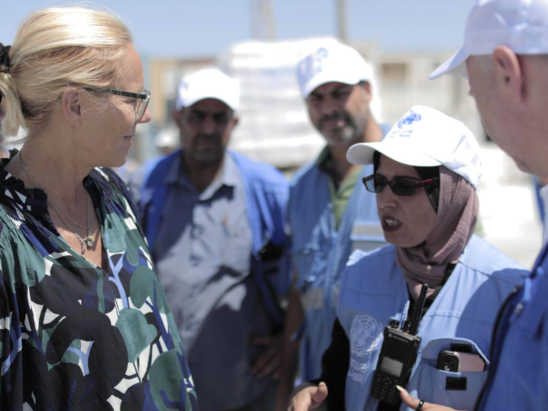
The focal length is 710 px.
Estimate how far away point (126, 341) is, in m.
1.140
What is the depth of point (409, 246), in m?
1.238
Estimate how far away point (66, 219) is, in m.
1.192
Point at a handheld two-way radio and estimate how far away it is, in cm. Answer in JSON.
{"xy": [397, 355], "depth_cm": 114.8}
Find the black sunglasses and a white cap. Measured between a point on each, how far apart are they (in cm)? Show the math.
Black sunglasses: pixel (397, 184), depth ≈ 127.0 cm
White cap: pixel (426, 143), depth ≈ 123.0 cm
Difference in the image plane ≈ 8.1 cm
Depth difference = 127.0 − 123.0 = 4.0 cm
Total distance = √(difference in the image plane² + depth difference²) = √(8.1² + 4.0²) = 9.0 cm
